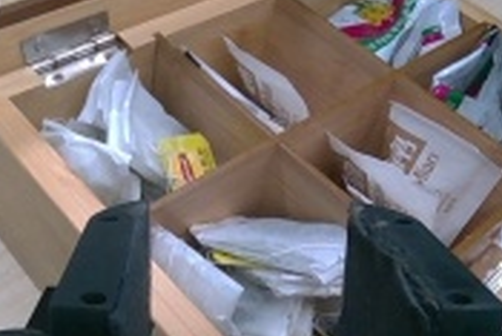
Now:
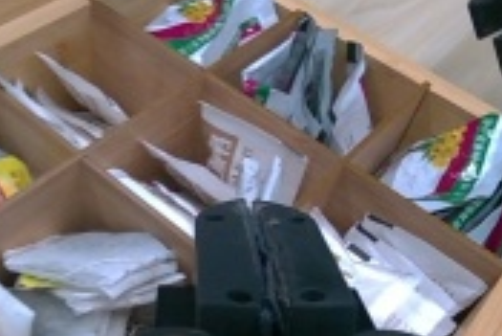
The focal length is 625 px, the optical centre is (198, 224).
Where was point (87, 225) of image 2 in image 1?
[265, 211]
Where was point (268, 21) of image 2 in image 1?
[451, 30]
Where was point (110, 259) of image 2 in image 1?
[319, 245]
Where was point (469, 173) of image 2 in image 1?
out of view
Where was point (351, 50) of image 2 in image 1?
out of view
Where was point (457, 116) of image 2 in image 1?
out of view
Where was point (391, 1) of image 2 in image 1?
out of view
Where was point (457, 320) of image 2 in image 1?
out of view
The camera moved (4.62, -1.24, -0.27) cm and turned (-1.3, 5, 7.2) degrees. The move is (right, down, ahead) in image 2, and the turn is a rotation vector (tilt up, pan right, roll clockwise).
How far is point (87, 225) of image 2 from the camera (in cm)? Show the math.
In image 1: (265, 211)
Lens distortion: small
Without the rotation = (265, 211) rotated by (1.3, -5, -7.2) degrees = (207, 192)
Parallax in x = 207 - 87 = 120 px
Pixels from centre = 207 - 198 = 9 px
Depth = (focal length × move right - pixels from centre × move ahead) / parallax = (625 × 4.62 - 9 × (-0.27)) / 120 = (2887.5 - (-2.43)) / 120 = 2889.93 / 120 = 24.1 cm
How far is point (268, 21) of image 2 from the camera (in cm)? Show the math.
In image 1: (451, 30)
Lens distortion: small
Without the rotation = (451, 30) rotated by (1.3, -5, -7.2) degrees = (365, -6)
Parallax in x = 365 - 268 = 97 px
Pixels from centre = 365 - 198 = 167 px
Depth = (focal length × move right - pixels from centre × move ahead) / parallax = (625 × 4.62 - 167 × (-0.27)) / 97 = (2887.5 - (-45.09)) / 97 = 2932.59 / 97 = 30.2 cm
